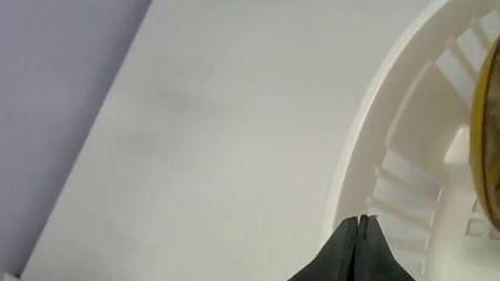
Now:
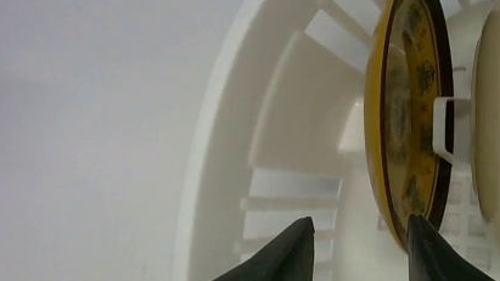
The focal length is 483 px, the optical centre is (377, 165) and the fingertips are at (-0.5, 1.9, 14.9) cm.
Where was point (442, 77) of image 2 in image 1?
out of view
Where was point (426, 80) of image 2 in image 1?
out of view
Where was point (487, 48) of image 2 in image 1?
out of view
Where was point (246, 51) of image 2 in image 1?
[396, 67]
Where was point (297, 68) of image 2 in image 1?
[425, 88]
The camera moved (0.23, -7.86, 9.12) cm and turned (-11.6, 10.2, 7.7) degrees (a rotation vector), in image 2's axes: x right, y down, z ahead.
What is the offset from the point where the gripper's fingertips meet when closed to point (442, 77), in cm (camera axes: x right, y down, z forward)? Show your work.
In image 1: out of view, so can't triangulate
Depth ≈ 30.6 cm
Right of the camera = (x − centre x) × depth / focal length = (442 − 377) × 30.6 / 483 = 4.1 cm
Down from the camera = (y − centre y) × depth / focal length = (77 − 165) × 30.6 / 483 = -5.6 cm
From the fingertips = (right, down, depth) − fingertips = (4.1, -5.6, 30.6) − (-0.5, 1.9, 14.9) = (4.6, -7.5, 15.7) cm
Between the fingers? no
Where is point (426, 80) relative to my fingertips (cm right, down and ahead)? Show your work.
In image 1: out of view, so can't triangulate
Depth ≈ 29.4 cm
Right of the camera = (x − centre x) × depth / focal length = (426 − 377) × 29.4 / 483 = 3.0 cm
Down from the camera = (y − centre y) × depth / focal length = (80 − 165) × 29.4 / 483 = -5.2 cm
From the fingertips = (right, down, depth) − fingertips = (3.0, -5.2, 29.4) − (-0.5, 1.9, 14.9) = (3.5, -7.1, 14.5) cm
Between the fingers? no
